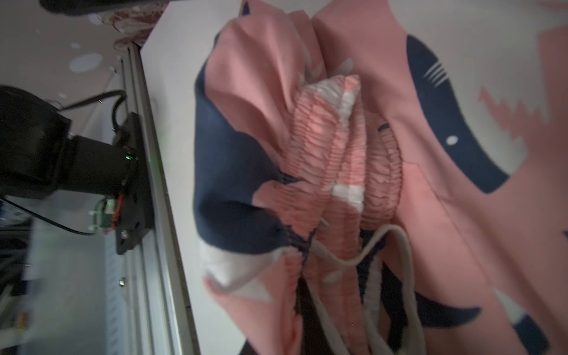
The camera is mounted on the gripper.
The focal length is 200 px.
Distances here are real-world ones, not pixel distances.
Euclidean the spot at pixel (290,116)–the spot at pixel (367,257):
7 cm
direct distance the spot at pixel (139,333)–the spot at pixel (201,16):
36 cm
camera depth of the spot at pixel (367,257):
10 cm
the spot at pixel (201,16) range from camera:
27 cm
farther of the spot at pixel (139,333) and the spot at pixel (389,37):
The spot at pixel (139,333)
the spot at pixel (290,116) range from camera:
9 cm
